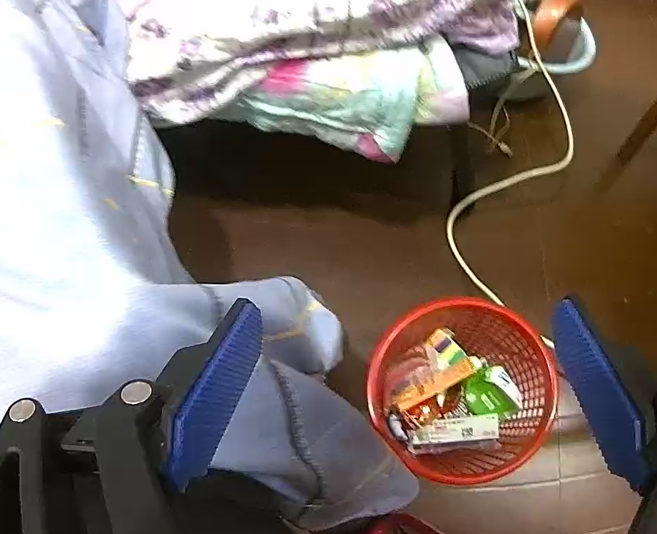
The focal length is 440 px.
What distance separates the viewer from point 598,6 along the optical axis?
1001mm

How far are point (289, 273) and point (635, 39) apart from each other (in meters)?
1.192

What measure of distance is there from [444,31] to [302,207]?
38.8 centimetres

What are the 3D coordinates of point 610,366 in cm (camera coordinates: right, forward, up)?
(5.6, 7.5, -2.3)

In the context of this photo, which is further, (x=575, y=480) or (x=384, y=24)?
(x=575, y=480)

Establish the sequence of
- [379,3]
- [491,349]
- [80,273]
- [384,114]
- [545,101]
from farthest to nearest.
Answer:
[545,101] → [491,349] → [384,114] → [379,3] → [80,273]

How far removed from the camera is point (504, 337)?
1.619 feet

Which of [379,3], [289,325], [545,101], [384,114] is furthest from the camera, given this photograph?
[545,101]

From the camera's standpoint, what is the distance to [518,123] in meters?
0.799

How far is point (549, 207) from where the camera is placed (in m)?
0.718

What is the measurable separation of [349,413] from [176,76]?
39.9 cm

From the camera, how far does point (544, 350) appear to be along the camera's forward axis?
443 mm

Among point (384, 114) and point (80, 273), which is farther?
point (384, 114)

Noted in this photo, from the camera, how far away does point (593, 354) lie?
8.1 cm

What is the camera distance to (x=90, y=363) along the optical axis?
13.9 cm

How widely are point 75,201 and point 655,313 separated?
0.826m

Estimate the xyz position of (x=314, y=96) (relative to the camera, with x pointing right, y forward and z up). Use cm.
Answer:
(-2.0, 46.5, 18.9)

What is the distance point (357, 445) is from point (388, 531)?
13.17 inches

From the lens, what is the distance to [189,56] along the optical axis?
0.428 meters

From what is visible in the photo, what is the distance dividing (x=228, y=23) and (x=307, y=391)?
378 millimetres

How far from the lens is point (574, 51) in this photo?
2.434 ft

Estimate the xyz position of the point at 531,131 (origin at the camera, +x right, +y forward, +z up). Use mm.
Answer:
(409, 788, 268)

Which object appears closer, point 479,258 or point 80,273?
point 80,273
